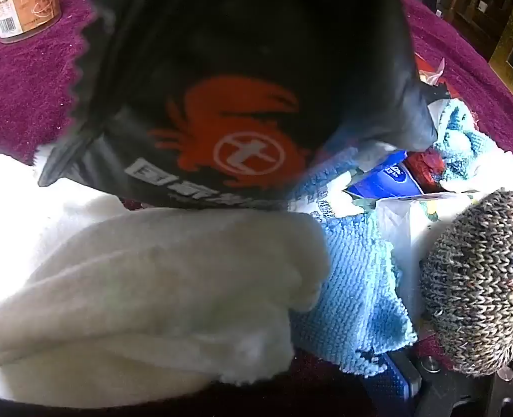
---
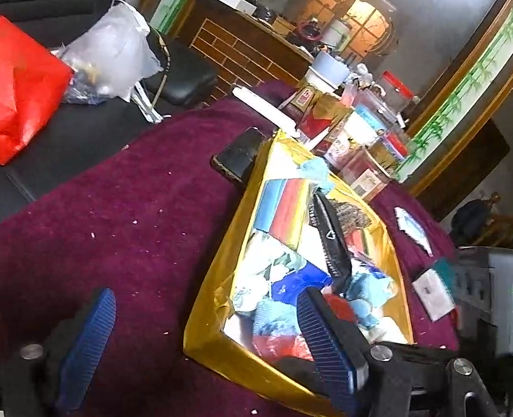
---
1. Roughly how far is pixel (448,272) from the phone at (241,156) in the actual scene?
about 455 mm
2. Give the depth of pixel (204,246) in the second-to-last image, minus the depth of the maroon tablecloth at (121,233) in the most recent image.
-127 mm
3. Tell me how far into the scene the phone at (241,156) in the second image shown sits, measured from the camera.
about 377 mm
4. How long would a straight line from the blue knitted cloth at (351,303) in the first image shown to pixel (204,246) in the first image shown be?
about 43 mm
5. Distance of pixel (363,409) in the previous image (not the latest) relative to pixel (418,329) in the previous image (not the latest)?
about 40 mm
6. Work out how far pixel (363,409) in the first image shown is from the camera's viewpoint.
about 96 mm
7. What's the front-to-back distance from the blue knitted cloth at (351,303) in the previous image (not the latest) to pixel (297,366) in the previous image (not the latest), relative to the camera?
about 24 mm
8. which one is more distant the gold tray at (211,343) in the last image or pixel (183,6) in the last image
pixel (183,6) in the last image
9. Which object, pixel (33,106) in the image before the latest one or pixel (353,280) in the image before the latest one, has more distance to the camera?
pixel (33,106) in the image before the latest one
